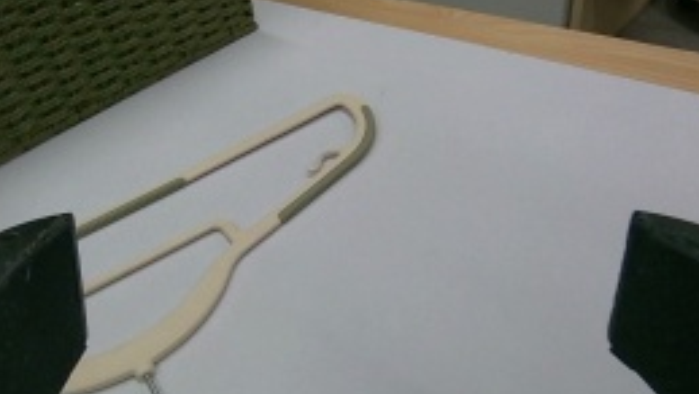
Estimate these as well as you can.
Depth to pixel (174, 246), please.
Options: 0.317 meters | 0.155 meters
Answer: 0.317 meters
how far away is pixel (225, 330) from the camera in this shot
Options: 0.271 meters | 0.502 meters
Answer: 0.271 meters
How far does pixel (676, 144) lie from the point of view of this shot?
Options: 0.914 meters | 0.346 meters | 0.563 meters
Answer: 0.346 meters
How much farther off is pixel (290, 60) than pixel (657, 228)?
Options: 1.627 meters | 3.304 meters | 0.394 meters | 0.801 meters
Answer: 0.394 meters
